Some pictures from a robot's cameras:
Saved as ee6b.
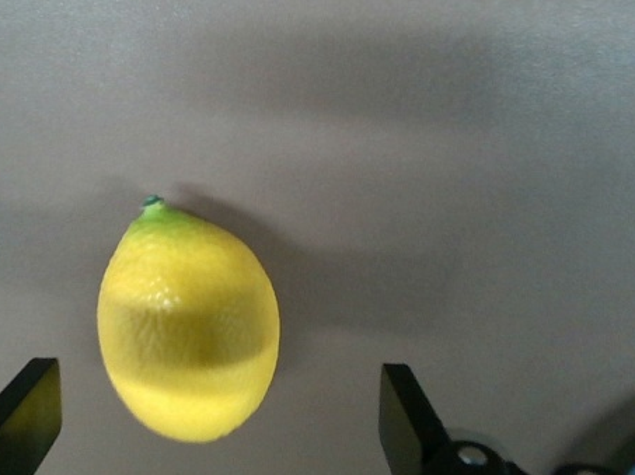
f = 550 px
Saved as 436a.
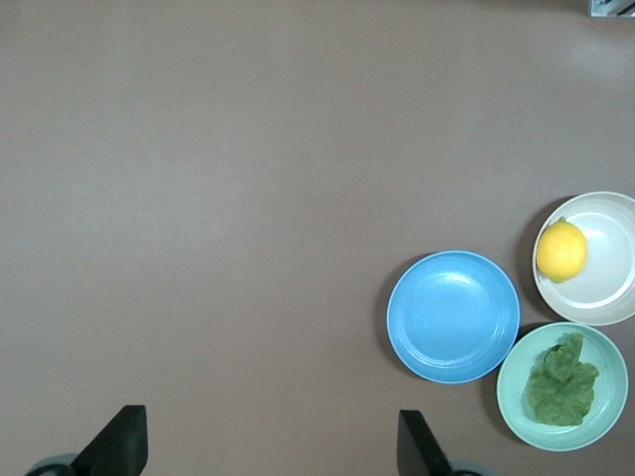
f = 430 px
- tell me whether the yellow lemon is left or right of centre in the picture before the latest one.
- left
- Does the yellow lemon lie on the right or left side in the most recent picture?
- right
